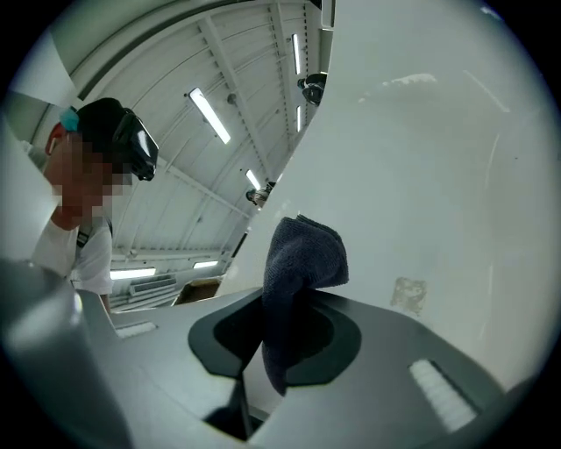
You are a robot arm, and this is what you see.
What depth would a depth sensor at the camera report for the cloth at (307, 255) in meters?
0.08 m.

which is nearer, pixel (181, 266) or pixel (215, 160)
Pixel (215, 160).

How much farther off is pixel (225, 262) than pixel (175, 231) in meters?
2.54 m.

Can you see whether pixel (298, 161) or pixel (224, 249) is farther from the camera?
Pixel (224, 249).

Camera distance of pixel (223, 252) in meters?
4.84 m.

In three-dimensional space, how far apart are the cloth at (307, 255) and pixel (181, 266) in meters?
4.32 m.

